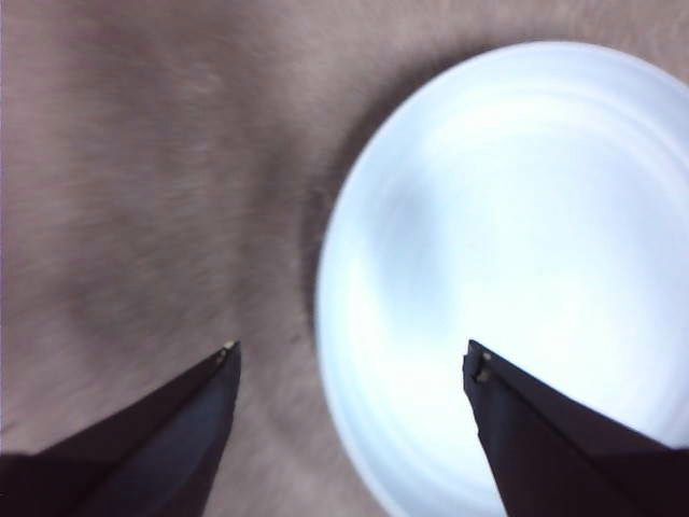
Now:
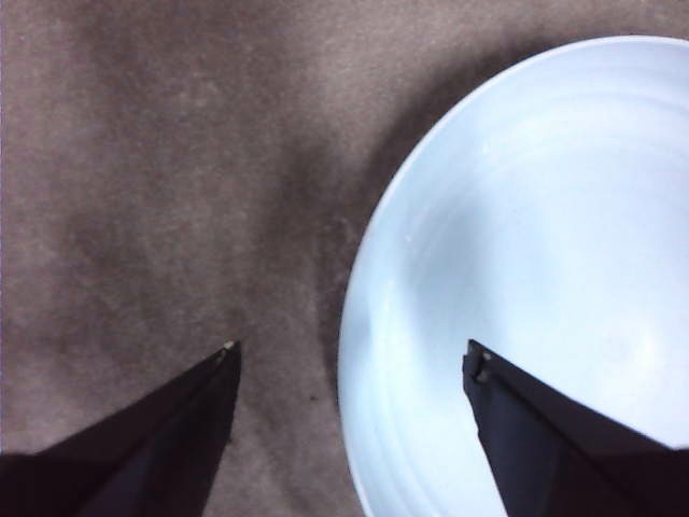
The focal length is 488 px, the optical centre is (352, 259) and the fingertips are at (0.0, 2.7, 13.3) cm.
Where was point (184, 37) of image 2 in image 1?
[191, 34]
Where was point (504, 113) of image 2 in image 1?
[453, 104]
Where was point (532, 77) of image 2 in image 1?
[473, 76]
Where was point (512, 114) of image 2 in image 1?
[460, 105]
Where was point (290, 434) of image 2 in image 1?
[274, 370]
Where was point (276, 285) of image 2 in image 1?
[263, 243]
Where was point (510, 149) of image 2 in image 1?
[457, 134]
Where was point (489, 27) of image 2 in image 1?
[445, 34]
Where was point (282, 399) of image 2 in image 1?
[267, 341]
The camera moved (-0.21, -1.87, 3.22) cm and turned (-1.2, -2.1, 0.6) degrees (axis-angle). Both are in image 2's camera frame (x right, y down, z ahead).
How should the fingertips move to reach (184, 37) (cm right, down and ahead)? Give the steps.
Same point in image 1: (191, 34)
Lens distortion: small
With the camera's turn undone = (191, 34) rotated by (1.2, 2.1, -0.6) degrees = (207, 26)
Shift in x = 207 - 184 = 23 px
Pixels from centre = 207 - 352 = -145 px
Depth = (focal length * move right - pixels from centre * move ahead) / shift = (488 * (-0.21) - (-145) * 3.22) / 23 = (-102.48 - (-466.9)) / 23 = 364.42 / 23 = 15.8 cm
Right of the camera = (x - centre x) * depth / focal length = (184 - 352) * 15.8 / 488 = -5.4 cm
Down from the camera = (y - centre y) * depth / focal length = (37 - 259) * 15.8 / 488 = -7.2 cm
Offset = (right, down, depth) - fingertips = (-5.4, -7.2, 15.8) - (0.0, 2.7, 13.3) = (-5.4, -9.9, 2.5) cm
Between the fingers? no
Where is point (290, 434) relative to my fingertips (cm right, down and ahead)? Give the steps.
Same point in image 1: (274, 370)
Lens distortion: small
With the camera's turn undone = (274, 370) rotated by (1.2, 2.1, -0.6) degrees = (294, 359)
Shift in y = 359 - 434 = -75 px
Pixels from centre = 359 - 259 = 100 px
Depth = (focal length * move down - pixels from centre * move ahead) / shift = (488 * (-1.87) - 100 * 3.22) / (-75) = (-912.56 - 322) / (-75) = -1234.56 / (-75) = 16.5 cm
Right of the camera = (x - centre x) * depth / focal length = (290 - 352) * 16.5 / 488 = -2.1 cm
Down from the camera = (y - centre y) * depth / focal length = (434 - 259) * 16.5 / 488 = 5.9 cm
Offset = (right, down, depth) - fingertips = (-2.1, 5.9, 16.5) - (0.0, 2.7, 13.3) = (-2.1, 3.2, 3.2) cm
Between the fingers? no
